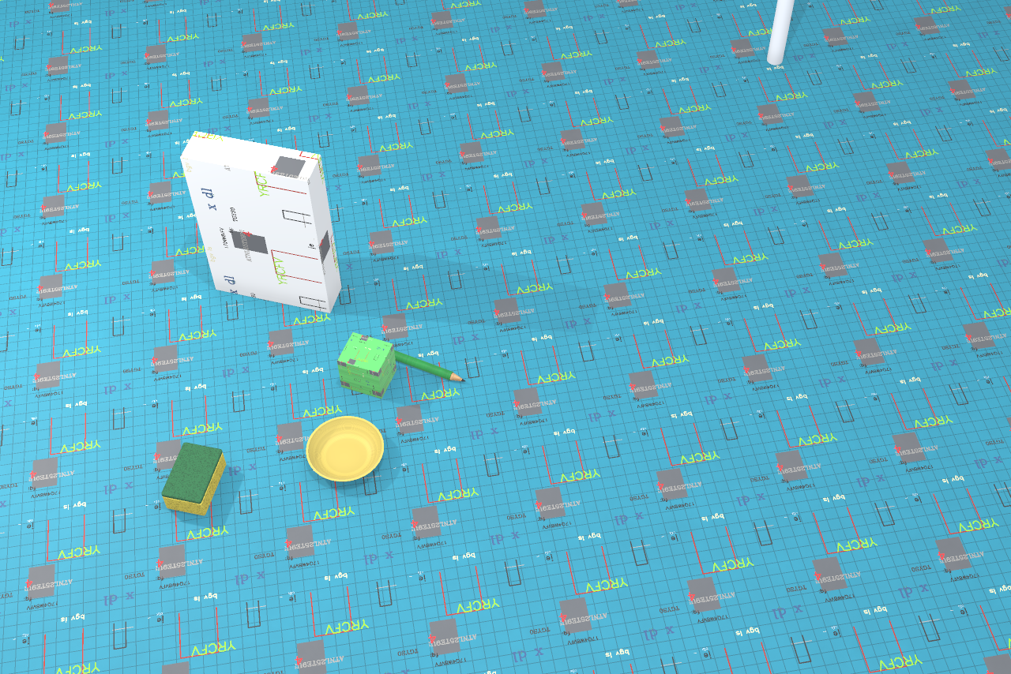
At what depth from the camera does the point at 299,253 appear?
6.727 feet

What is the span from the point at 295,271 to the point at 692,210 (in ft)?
2.154

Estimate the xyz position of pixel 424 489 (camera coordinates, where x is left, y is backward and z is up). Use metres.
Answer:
(0.114, -1.956, -0.215)

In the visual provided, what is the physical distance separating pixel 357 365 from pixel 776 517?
24.79 inches

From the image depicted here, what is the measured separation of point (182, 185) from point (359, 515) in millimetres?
717

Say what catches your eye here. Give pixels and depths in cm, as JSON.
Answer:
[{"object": "marker", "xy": [426, 366], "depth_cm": 207.0}]

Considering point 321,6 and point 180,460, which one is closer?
point 180,460

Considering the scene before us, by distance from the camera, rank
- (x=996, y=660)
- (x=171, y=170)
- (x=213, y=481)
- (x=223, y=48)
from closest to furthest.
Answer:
1. (x=996, y=660)
2. (x=213, y=481)
3. (x=171, y=170)
4. (x=223, y=48)

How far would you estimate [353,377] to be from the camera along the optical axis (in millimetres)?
2032

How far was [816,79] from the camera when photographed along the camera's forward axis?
8.086 feet

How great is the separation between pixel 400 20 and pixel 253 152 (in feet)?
2.348

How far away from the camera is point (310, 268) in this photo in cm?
207.2

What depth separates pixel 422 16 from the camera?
2575 mm

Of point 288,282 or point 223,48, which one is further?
point 223,48

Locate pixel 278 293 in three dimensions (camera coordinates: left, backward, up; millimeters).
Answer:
(349, -2143, 67)

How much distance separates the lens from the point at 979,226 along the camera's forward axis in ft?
7.379

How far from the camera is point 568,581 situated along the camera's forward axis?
73.53 inches

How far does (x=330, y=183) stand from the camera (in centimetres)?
231.8
